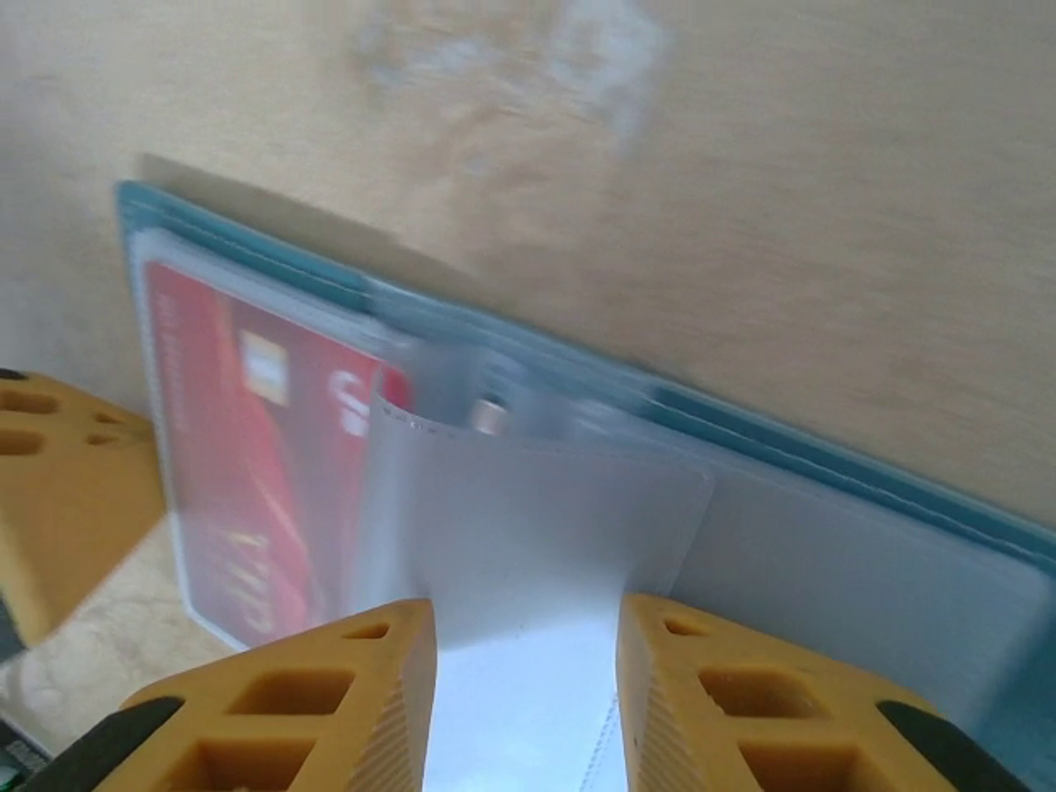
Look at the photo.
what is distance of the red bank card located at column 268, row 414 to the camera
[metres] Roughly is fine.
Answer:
0.11
